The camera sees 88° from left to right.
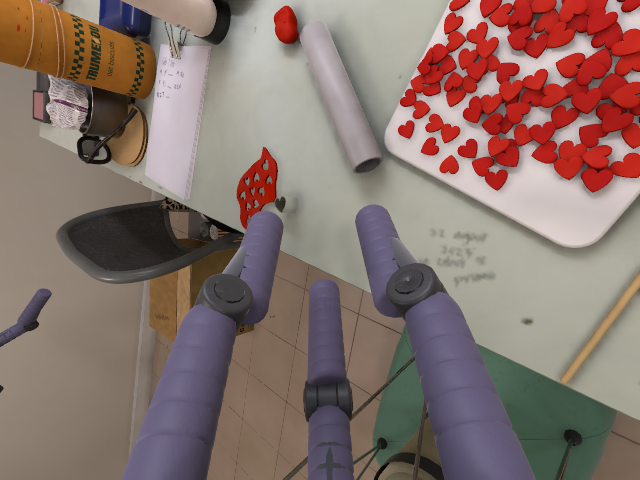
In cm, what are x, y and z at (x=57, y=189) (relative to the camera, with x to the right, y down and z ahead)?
(-123.7, -23.8, 155.3)

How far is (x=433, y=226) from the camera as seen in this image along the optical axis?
22.2cm

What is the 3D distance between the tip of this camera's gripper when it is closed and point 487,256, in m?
0.125

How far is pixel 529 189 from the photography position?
0.593ft

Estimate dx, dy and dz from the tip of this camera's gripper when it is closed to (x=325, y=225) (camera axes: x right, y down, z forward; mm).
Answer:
(4, -22, 150)

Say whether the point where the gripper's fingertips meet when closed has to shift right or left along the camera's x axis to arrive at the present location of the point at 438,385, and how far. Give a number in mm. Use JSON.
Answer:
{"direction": "right", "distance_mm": 22}

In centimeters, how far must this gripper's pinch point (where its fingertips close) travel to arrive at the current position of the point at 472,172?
12.5

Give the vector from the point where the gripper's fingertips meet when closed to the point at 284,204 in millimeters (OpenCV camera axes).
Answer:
(-33, -42, 174)

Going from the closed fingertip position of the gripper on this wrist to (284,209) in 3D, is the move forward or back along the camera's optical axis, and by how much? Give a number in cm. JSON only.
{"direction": "forward", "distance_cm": 15.9}

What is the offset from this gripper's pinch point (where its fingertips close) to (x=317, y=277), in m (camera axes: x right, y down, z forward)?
(-0.010, 0.134, 1.129)

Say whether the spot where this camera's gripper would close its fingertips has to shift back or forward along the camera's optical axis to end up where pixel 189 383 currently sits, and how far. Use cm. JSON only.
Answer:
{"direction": "back", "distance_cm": 6.4}

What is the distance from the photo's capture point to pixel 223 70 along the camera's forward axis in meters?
0.359

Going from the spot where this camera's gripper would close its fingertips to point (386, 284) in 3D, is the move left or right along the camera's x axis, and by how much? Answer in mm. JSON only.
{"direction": "right", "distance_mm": 18}

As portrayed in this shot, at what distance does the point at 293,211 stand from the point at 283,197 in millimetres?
17

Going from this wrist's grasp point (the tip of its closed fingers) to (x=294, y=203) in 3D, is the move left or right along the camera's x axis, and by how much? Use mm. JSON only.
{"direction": "left", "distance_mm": 23}

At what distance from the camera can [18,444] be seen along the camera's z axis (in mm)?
1760

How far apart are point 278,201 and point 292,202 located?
0.014m

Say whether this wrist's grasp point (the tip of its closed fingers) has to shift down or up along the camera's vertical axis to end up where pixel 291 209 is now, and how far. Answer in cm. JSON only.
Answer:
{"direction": "up", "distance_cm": 3.7}

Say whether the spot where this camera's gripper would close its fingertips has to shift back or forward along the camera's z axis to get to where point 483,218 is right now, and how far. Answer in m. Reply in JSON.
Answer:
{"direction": "forward", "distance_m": 0.072}
